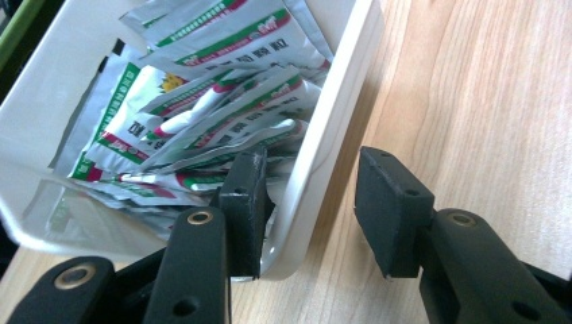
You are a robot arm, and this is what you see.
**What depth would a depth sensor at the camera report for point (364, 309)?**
12.7 cm

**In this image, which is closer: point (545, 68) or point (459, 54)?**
point (545, 68)

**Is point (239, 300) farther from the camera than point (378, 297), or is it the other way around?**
point (239, 300)

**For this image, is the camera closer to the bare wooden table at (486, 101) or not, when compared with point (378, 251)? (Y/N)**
N

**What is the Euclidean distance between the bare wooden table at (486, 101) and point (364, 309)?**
10.7 cm

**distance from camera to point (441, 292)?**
6.5 cm

